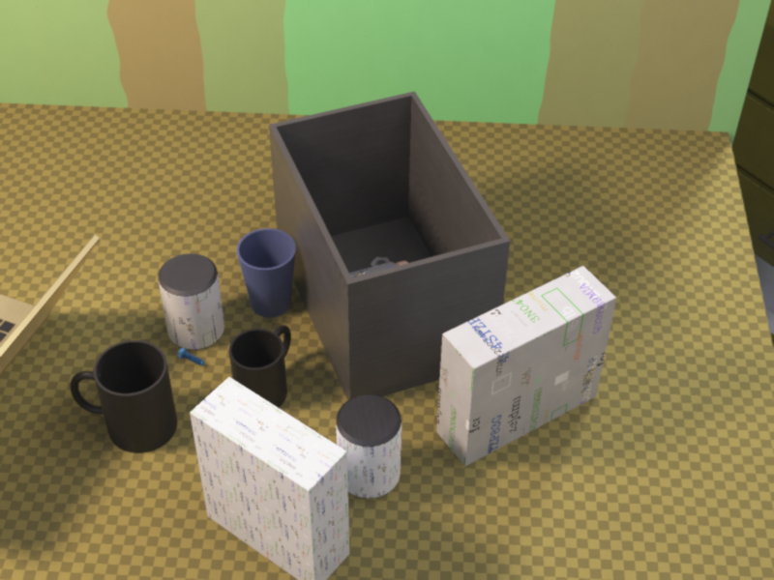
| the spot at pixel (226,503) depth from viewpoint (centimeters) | 140 |
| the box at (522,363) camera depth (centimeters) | 143 |
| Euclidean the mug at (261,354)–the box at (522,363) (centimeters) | 34 |
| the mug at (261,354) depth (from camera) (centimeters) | 158 |
